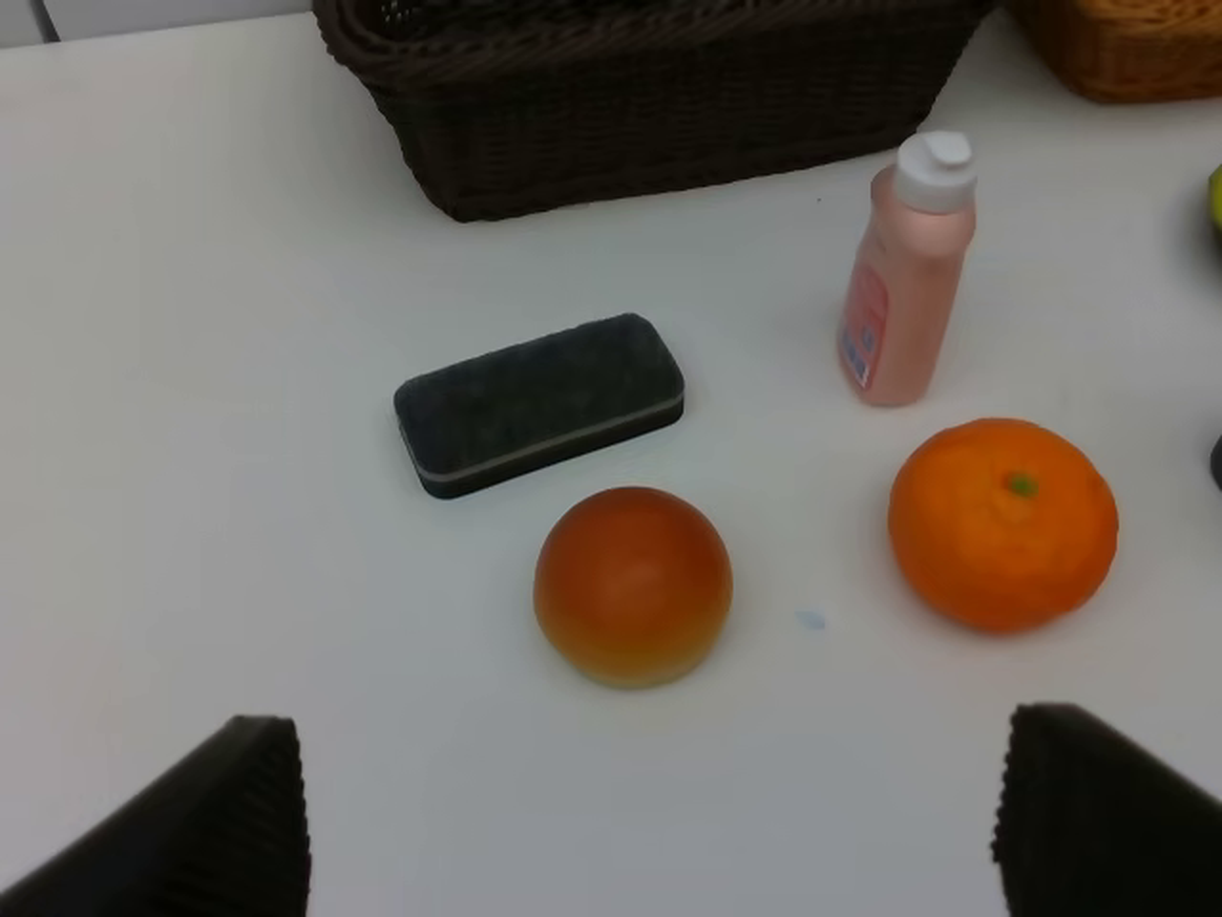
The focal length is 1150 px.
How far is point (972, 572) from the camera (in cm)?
35.2
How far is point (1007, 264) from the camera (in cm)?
49.9
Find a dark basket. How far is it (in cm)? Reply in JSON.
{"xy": [524, 106], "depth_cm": 44.8}
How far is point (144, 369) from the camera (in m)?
0.450
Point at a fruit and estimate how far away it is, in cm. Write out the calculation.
Position in the image: (1003, 524)
Opposite edges: (897, 560), (1107, 489)
Span in the image = sqrt((1107 - 897)^2 + (560 - 489)^2) = 222 px
Actual span ≈ 6.7 cm
Depth = focal length * actual span / span in the image = 1150 * 6.7 / 222 = 34.7 cm
